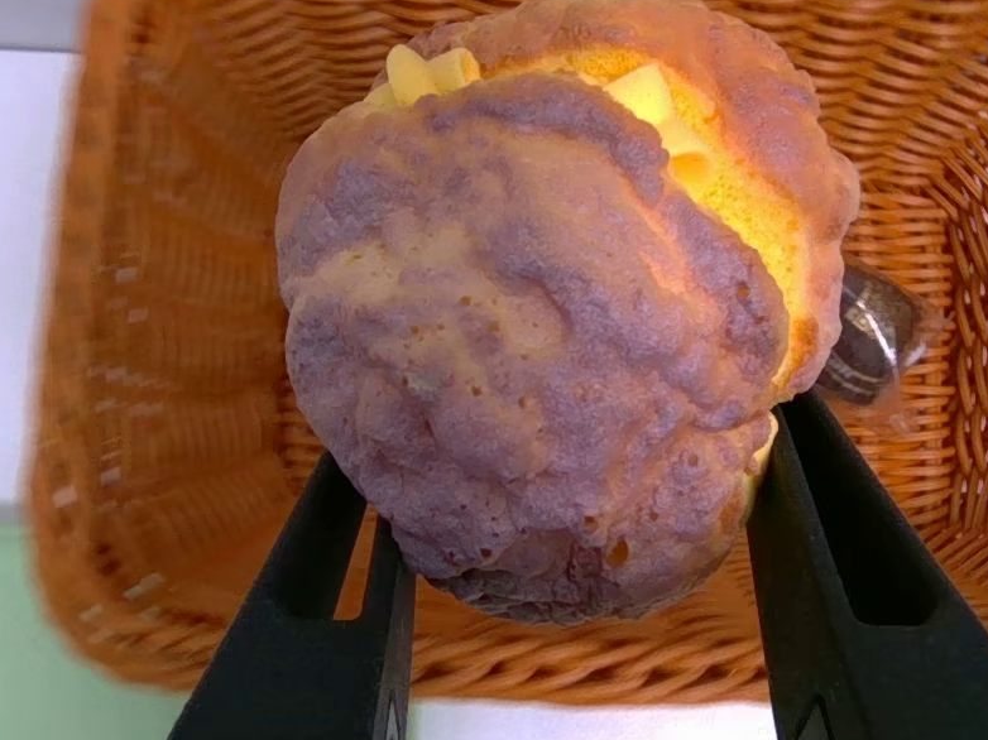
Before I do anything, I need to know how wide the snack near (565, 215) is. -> 6.5 centimeters
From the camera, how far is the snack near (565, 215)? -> 8.3 centimeters
